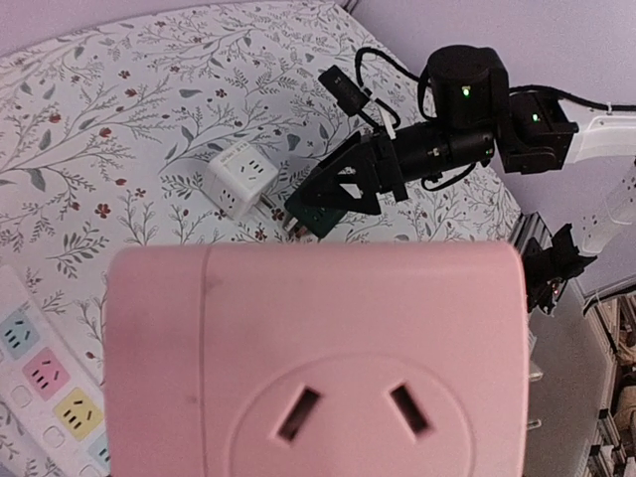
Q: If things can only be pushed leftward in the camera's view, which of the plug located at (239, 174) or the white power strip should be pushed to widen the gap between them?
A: The white power strip
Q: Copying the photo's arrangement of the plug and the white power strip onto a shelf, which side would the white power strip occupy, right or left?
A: Left
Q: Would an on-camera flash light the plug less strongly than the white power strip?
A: Yes
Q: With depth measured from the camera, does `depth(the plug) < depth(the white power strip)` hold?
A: No
